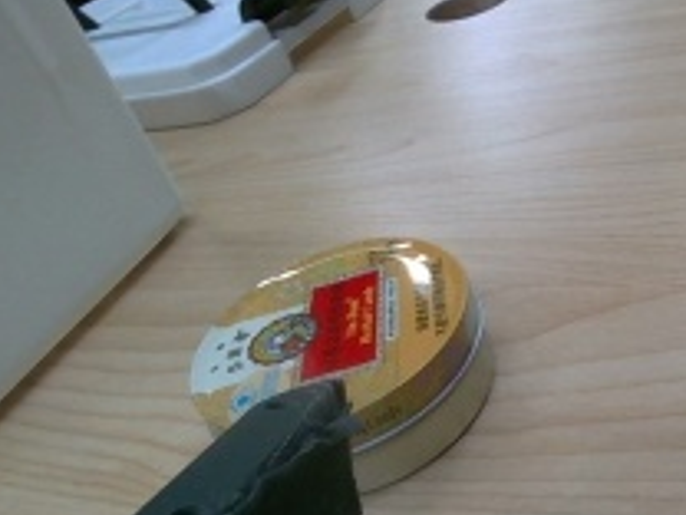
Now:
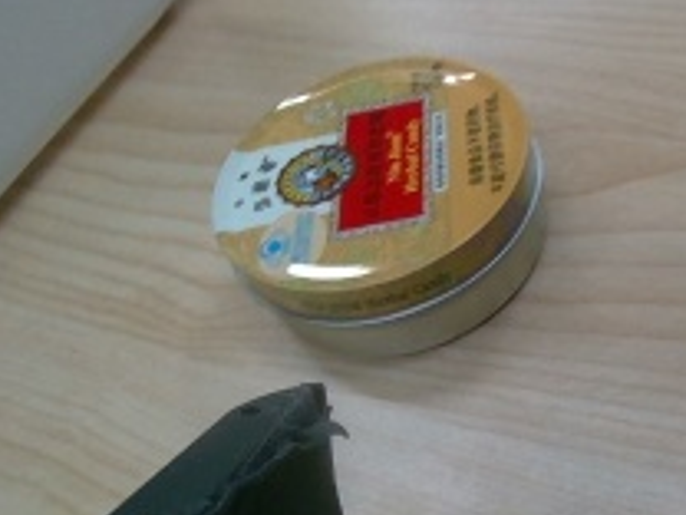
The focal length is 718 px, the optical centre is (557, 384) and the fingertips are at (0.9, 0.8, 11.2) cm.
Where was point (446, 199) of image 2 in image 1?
[396, 345]
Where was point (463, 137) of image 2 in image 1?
[411, 294]
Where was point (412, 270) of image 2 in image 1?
[364, 405]
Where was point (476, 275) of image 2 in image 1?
[426, 408]
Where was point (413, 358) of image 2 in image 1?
[373, 494]
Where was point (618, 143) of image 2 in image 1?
[556, 294]
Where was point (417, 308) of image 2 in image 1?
[372, 442]
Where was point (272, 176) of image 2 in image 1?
[245, 344]
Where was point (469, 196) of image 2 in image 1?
[416, 340]
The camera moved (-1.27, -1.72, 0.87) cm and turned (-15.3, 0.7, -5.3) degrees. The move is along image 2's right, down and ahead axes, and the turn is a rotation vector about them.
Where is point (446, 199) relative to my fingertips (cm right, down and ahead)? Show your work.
In image 1: (396, 345)
Lens distortion: small
Corrected for the turn = (396, 345) rotated by (15.3, -0.7, 5.3) degrees = (391, 128)
Shift in y = 128 − 199 = -71 px
Pixels from centre = 128 − 384 = -256 px
Depth = (focal length × move down − pixels from centre × move ahead) ÷ shift = (718 × (-1.72) − (-256) × 0.87) ÷ (-71) = (-1234.96 − (-222.72)) ÷ (-71) = -1012.24 ÷ (-71) = 14.3 cm
Right of the camera = (x − centre x) × depth ÷ focal length = (446 − 557) × 14.3 ÷ 718 = -2.2 cm
Down from the camera = (y − centre y) × depth ÷ focal length = (199 − 384) × 14.3 ÷ 718 = -3.7 cm
From the fingertips = (right, down, depth) − fingertips = (-2.2, -3.7, 14.3) − (0.9, 0.8, 11.2) = (-3.1, -4.5, 3.1) cm
If I closed now, would that point be between the fingertips? no
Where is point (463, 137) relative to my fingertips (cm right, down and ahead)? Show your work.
In image 1: (411, 294)
Lens distortion: small
Corrected for the turn = (411, 294) rotated by (15.3, -0.7, 5.3) degrees = (409, 72)
Shift in y = 72 − 137 = -65 px
Pixels from centre = 72 − 384 = -312 px
Depth = (focal length × move down − pixels from centre × move ahead) ÷ shift = (718 × (-1.72) − (-312) × 0.87) ÷ (-65) = (-1234.96 − (-271.44)) ÷ (-65) = -963.52 ÷ (-65) = 14.8 cm
Right of the camera = (x − centre x) × depth ÷ focal length = (463 − 557) × 14.8 ÷ 718 = -1.9 cm
Down from the camera = (y − centre y) × depth ÷ focal length = (137 − 384) × 14.8 ÷ 718 = -5.1 cm
From the fingertips = (right, down, depth) − fingertips = (-1.9, -5.1, 14.8) − (0.9, 0.8, 11.2) = (-2.8, -5.9, 3.6) cm
If I closed now, would that point be between the fingertips? no
